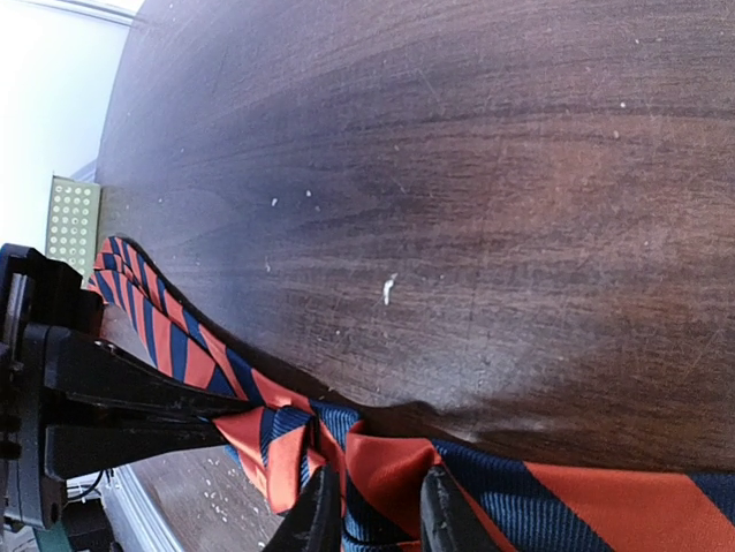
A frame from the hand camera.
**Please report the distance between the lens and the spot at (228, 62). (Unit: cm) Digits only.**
19.2

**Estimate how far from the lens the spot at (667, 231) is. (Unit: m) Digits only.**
0.060

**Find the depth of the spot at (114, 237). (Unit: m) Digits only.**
0.339

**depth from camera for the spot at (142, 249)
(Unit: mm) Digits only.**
285

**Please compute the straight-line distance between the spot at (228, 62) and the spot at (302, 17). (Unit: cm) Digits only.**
7.0

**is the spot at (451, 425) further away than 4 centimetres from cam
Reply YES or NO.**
YES

